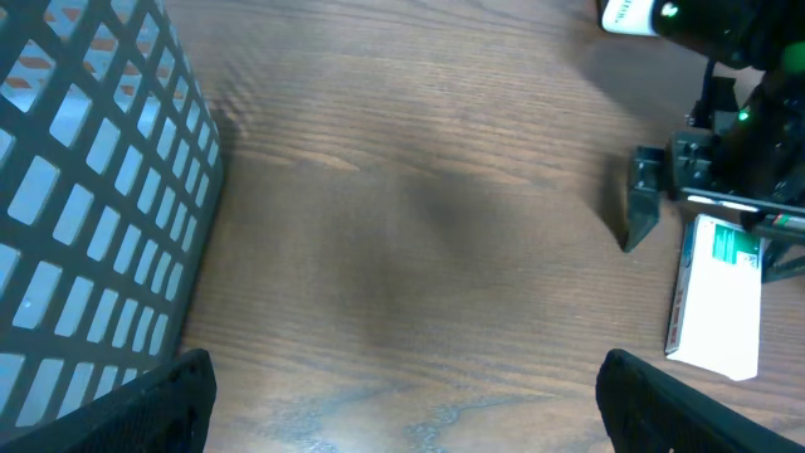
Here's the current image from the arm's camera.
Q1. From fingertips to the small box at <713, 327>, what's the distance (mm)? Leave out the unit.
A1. 318

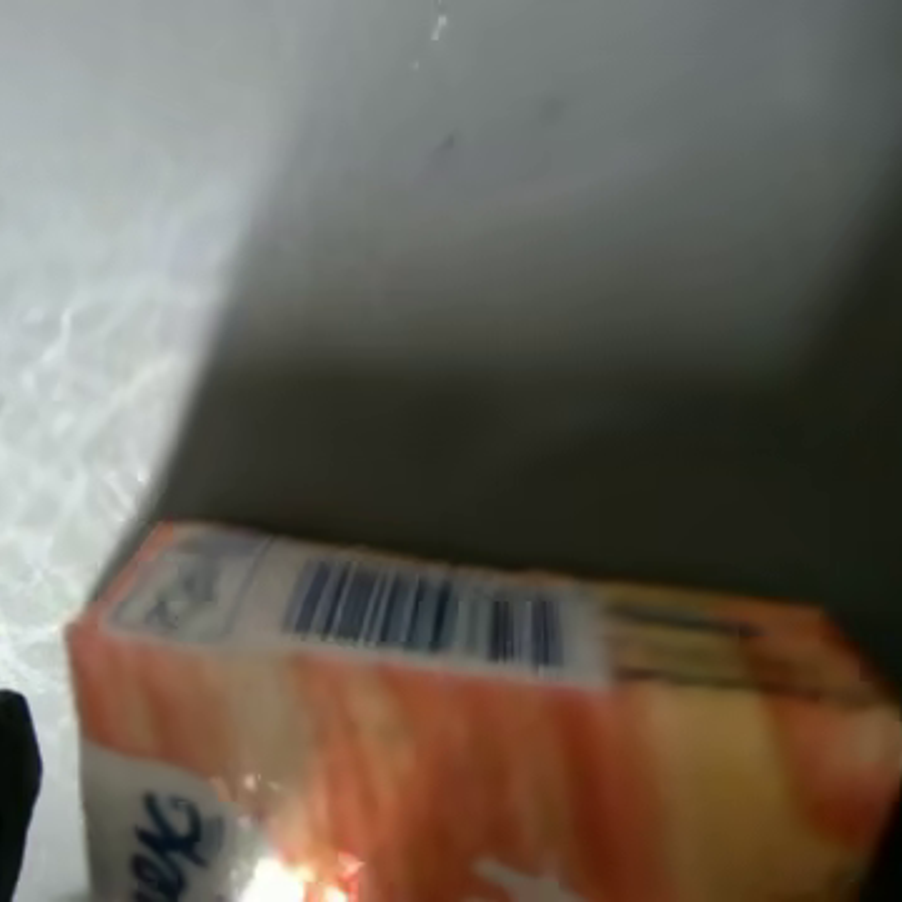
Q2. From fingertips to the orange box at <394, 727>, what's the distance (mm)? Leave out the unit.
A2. 27

